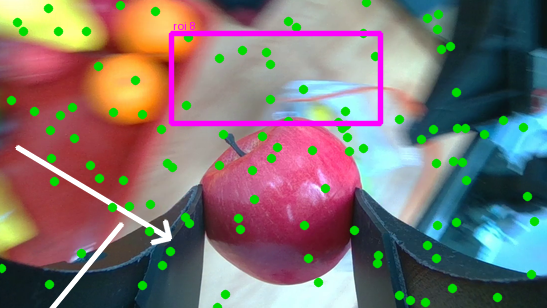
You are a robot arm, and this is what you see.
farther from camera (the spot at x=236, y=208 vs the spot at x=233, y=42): The spot at x=233, y=42.
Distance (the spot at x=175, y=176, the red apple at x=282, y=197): 31.6 cm.
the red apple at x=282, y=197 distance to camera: 12.0 cm.
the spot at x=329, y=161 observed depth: 13.0 cm.
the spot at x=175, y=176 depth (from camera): 40.9 cm.
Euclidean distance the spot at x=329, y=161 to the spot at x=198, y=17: 30.4 cm.
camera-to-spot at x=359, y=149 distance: 51.1 cm.
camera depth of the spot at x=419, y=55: 58.8 cm.
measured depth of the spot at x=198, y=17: 36.7 cm.
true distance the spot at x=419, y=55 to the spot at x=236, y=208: 58.2 cm.
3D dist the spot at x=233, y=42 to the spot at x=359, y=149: 25.2 cm.
